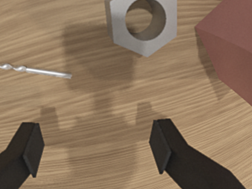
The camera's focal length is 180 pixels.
Q1. How far would I have to move to get from point (95, 111) to the nut at (157, 24) in a straight line, in inches? Reply in plain English.
A1. Taking depth into account, point (95, 111) and the nut at (157, 24) are 3.2 in apart.

Q2. Guess how far the nut at (157, 24) is from the lens. Answer in inches. Reply in plain English.
A2. Relative to the camera, the nut at (157, 24) sits at a depth of 4.0 in.

Q3. Please identify which of point (79, 16) and point (209, 144) is nearest the camera. Reply in plain English.
A3. In this photo, of point (79, 16) and point (209, 144), the one closer to the camera is point (79, 16).

Q4. Please report the distance between the lens and point (138, 120). Answer in inches. Reply in plain English.
A4. In camera coordinates, point (138, 120) has a depth of 6.1 in.

Q5. Work out how far point (44, 163) is from the camera's viewpoint. Answer in inches. Reply in plain English.
A5. The distance from the camera to point (44, 163) is 6.3 in.

